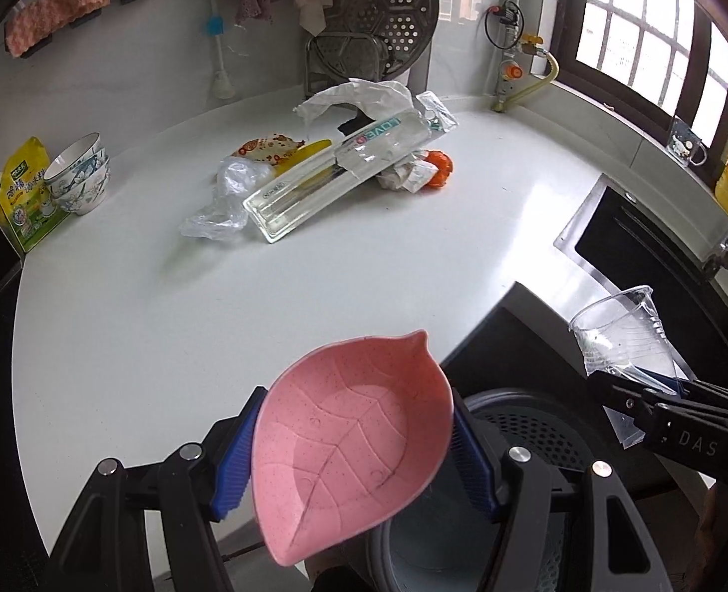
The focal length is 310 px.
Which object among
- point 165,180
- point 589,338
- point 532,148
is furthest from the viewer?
point 532,148

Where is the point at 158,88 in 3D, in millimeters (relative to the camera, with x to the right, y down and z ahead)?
(-357, -377, 355)

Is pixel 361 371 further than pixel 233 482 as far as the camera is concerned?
Yes

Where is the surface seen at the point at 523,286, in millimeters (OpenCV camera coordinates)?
(145, -10, 252)

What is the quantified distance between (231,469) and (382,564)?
0.188m

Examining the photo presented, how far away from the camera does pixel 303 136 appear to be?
0.428 metres

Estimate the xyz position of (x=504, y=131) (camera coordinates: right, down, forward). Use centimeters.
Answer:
(29.5, -34.9, 52.8)

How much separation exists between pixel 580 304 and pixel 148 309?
39.5cm

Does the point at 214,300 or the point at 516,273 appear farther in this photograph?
the point at 516,273

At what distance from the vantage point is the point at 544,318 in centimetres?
24.7

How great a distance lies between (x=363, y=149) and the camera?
279 millimetres

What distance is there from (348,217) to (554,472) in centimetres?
27.4

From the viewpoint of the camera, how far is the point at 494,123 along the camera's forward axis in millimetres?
556

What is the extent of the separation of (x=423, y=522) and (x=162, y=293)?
18.48 inches

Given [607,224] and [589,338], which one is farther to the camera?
[607,224]

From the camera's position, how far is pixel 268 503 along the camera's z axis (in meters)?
0.077

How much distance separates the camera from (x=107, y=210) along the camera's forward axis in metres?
0.318

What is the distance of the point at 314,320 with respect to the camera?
21.8 centimetres

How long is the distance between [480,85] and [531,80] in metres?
0.129

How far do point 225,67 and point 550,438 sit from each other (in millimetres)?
777

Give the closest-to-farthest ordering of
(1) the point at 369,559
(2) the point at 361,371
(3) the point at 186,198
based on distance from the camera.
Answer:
(2) the point at 361,371
(1) the point at 369,559
(3) the point at 186,198

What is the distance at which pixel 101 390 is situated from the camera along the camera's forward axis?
0.166 metres

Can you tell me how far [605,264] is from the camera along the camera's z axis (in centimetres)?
28.5
